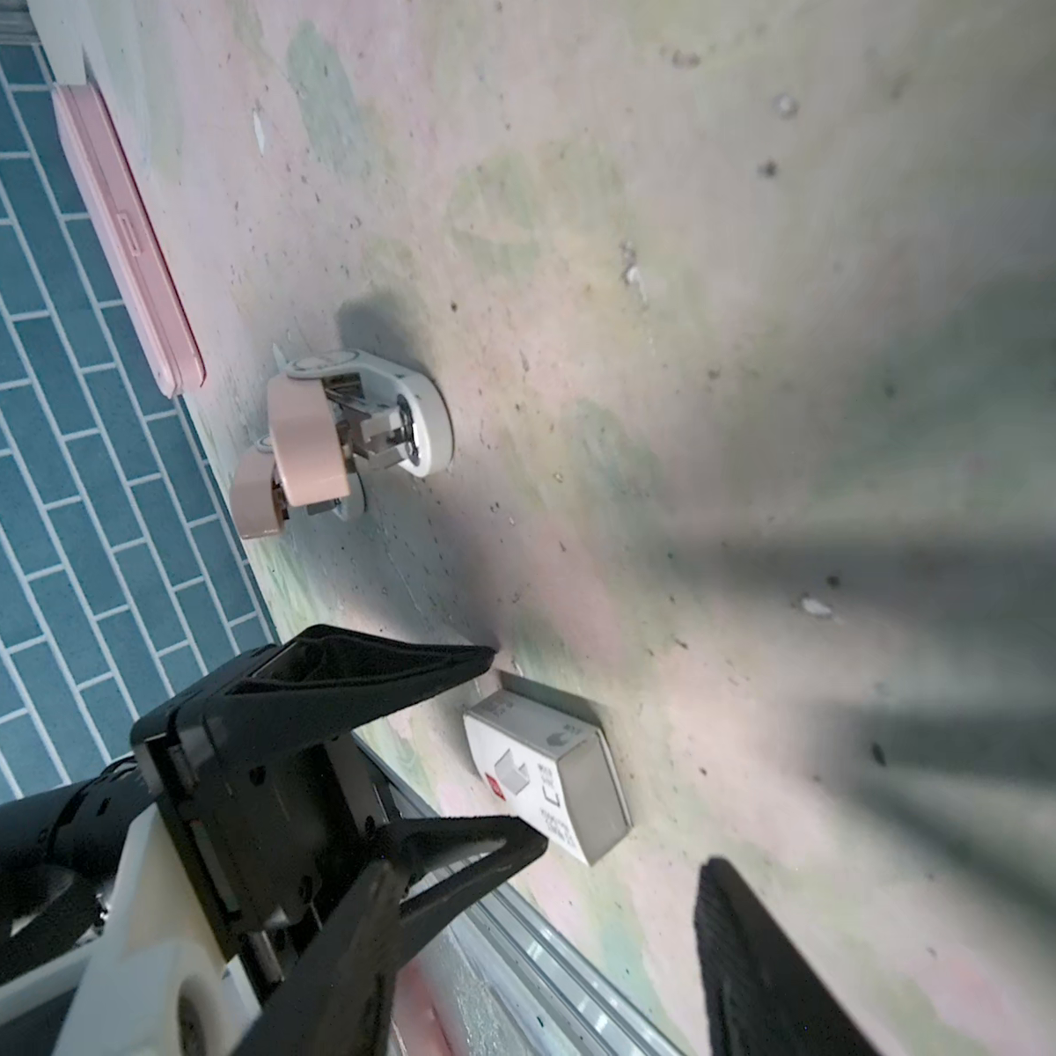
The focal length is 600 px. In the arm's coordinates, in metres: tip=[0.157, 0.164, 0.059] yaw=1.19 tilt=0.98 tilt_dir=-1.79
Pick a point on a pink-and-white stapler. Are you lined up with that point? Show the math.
Pink-and-white stapler: pixel (347, 429)
Spot straight below the gripper: (732, 743)
Gap right in the picture ≈ -0.112 m
Gap up in the picture ≈ 0.029 m
Picture right, in the arm's axes = (cos(yaw), sin(yaw)) = (cos(1.19), sin(1.19)) = (0.372, 0.928)
Picture up, in the arm's axes = (-sin(yaw), cos(yaw)) = (-0.928, 0.372)
Move = gap right × picture right + gap up × picture up = -0.112 × (0.372, 0.928) + 0.029 × (-0.928, 0.372) = (-0.069, -0.093) m
Target = tip + move = (0.157, 0.164) + (-0.069, -0.093) = (0.088, 0.071) m
Length of the move = √((-0.069)² + (-0.093)²) = 0.116 m
Lined up (within 0.02 m)? 0.116 ≥ 0.02, so no
